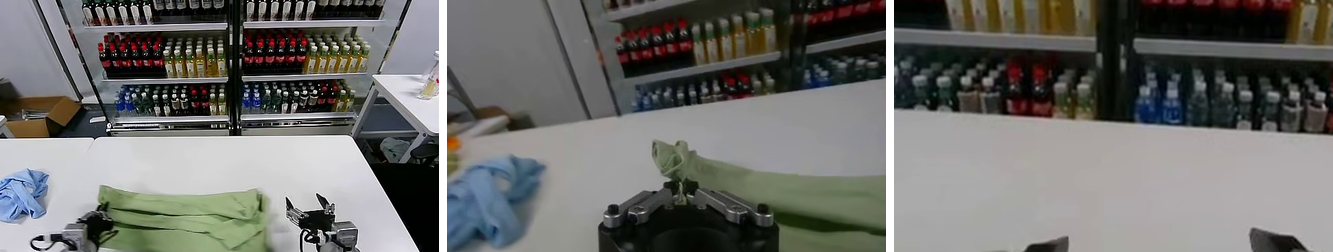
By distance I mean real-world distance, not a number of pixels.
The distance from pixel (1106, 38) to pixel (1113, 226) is 33.5 inches.
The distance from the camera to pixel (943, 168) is 20.7 inches.
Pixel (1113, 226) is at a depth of 17.0 inches.
